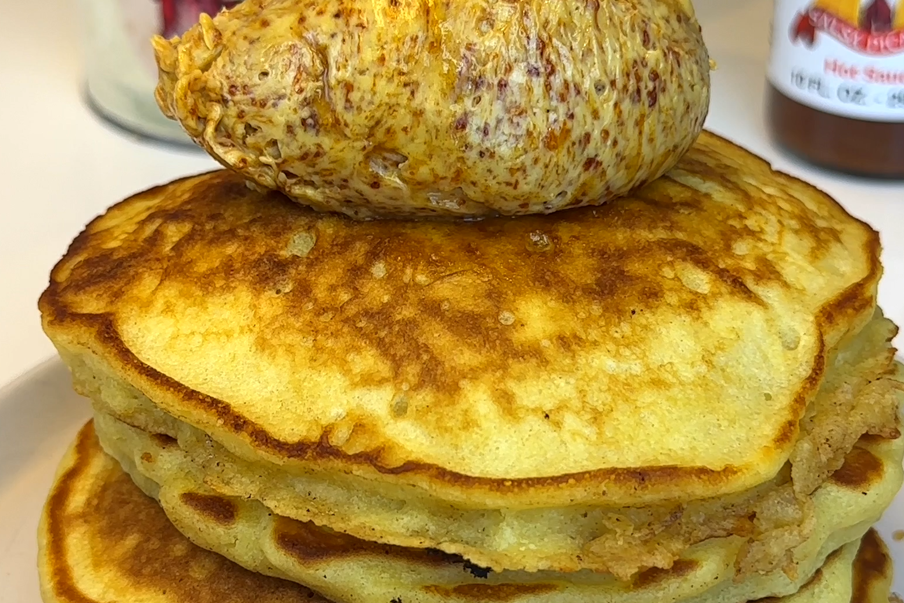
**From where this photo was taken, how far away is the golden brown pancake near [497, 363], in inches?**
about 14.3 in

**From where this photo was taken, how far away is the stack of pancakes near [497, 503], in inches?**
about 13.7 in

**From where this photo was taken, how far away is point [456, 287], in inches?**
about 14.7 in

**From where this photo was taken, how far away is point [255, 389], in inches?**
about 14.4 in

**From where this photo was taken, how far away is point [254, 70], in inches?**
about 14.9 in

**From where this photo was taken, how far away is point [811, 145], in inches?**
about 22.8 in

